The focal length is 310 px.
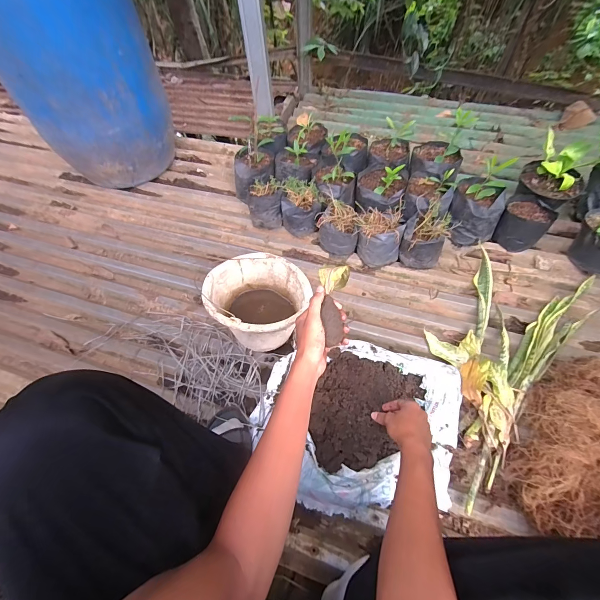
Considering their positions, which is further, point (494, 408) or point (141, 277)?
point (141, 277)

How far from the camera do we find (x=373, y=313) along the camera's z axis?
0.87m

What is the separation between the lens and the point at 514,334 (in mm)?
799

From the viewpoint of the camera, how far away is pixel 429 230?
0.88 m

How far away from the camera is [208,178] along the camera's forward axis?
1.25 meters

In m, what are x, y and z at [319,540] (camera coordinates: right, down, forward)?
(0.038, 0.461, 0.592)

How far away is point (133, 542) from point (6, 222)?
4.450 feet

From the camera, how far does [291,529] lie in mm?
599

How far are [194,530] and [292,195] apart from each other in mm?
870

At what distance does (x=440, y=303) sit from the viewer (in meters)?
0.87

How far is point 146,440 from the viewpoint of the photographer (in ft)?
0.99

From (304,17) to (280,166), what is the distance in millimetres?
865

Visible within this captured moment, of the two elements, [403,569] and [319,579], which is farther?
[319,579]

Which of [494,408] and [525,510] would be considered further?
[494,408]

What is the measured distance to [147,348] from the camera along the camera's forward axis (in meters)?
0.84

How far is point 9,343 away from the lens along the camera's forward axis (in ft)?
2.81

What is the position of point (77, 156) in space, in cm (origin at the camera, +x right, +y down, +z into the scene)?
(-77.9, -50.3, 108.1)

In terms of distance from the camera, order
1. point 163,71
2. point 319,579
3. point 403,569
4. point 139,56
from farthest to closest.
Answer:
1. point 163,71
2. point 139,56
3. point 319,579
4. point 403,569

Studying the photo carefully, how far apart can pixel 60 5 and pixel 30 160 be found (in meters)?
0.73

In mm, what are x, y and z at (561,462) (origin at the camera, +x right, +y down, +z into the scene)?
(474, 294, 560)

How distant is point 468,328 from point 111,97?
4.059 feet

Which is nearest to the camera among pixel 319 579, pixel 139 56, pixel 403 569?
pixel 403 569

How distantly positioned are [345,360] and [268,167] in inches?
27.58
